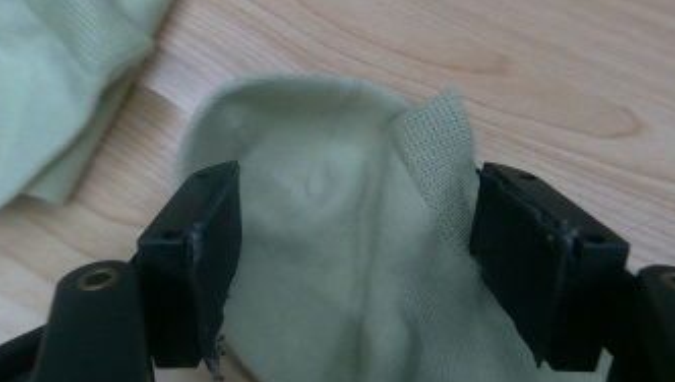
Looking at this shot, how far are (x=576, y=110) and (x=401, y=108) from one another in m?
0.07

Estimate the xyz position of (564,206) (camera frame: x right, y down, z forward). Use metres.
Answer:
(0.038, 0.002, 0.076)

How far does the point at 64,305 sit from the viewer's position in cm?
5.7

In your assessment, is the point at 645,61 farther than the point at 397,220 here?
Yes

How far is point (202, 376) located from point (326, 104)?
6.7 centimetres

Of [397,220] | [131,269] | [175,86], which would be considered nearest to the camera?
[131,269]

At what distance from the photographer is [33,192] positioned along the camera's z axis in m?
0.10

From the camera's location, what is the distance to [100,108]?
10.8 cm

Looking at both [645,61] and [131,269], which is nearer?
[131,269]

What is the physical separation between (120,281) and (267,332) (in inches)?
1.86

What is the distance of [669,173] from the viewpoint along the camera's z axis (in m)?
0.13

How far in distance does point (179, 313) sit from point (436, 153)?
2.24 inches

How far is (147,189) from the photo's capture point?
0.369 feet

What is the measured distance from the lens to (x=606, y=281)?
0.223ft

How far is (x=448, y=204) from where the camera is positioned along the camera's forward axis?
0.09 metres

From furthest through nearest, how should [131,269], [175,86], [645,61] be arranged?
[645,61] → [175,86] → [131,269]

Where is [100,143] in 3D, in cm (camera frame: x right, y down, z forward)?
(-6.4, -1.3, 11.6)

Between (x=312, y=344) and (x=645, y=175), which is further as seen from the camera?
(x=645, y=175)

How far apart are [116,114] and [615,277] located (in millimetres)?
119

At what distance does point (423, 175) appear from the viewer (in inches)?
3.59

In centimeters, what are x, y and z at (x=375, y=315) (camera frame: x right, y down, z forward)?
(0.7, 2.5, 8.9)

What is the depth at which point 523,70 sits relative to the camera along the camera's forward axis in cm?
13.9

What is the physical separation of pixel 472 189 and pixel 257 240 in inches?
1.84
